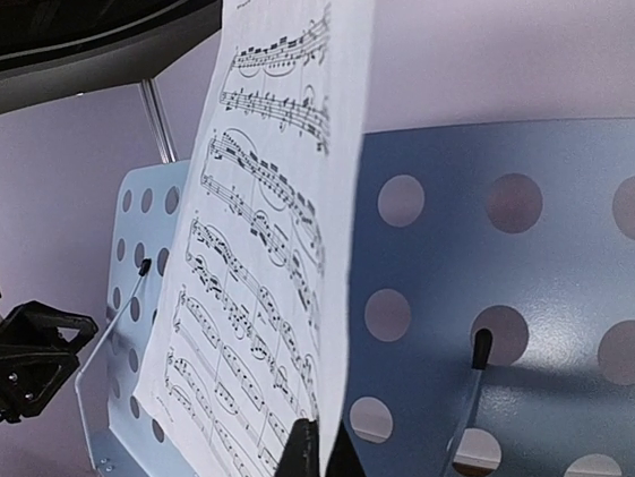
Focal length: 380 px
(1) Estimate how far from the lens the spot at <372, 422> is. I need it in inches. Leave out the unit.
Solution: 5.4
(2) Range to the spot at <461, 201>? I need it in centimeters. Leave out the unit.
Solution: 12.5
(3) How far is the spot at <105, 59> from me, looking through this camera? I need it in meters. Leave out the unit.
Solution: 2.612
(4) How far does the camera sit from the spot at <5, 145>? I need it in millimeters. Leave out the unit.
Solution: 569
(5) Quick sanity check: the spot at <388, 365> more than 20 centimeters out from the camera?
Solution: no
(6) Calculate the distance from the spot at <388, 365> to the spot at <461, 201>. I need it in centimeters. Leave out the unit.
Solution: 6.4
